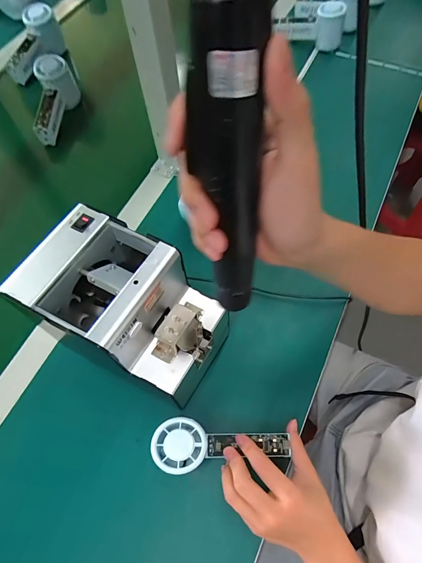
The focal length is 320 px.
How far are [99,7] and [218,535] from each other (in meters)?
1.207

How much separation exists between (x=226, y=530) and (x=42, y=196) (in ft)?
2.819

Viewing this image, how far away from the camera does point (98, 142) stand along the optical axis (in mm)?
1402

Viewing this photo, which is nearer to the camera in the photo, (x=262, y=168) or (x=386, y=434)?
(x=262, y=168)

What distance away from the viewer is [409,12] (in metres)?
0.895

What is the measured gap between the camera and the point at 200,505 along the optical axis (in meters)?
0.387

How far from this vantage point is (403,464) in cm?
29.3

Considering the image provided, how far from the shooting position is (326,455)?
0.471 metres

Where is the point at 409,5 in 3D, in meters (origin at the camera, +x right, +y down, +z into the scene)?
(0.488, -0.617, 0.903)

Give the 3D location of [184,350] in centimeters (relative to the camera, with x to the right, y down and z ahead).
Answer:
(-2.6, 8.5, 34.3)

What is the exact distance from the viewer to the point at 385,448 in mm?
342

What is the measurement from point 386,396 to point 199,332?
1.131 feet

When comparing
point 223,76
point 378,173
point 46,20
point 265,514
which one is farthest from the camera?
point 378,173

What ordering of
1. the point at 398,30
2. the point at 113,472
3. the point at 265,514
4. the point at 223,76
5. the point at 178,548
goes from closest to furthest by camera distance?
the point at 223,76 → the point at 265,514 → the point at 178,548 → the point at 113,472 → the point at 398,30

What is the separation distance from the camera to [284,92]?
6.94 inches

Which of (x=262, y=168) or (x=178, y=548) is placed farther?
(x=178, y=548)

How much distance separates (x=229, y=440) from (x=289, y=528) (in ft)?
0.350

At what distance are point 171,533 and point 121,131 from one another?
132.1 cm

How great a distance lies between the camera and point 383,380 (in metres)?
0.537

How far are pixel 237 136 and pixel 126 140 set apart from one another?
4.202ft

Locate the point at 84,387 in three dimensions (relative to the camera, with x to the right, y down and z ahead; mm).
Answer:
(-192, 178, 486)

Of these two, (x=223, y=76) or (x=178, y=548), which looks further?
(x=178, y=548)

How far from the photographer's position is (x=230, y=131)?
0.201m
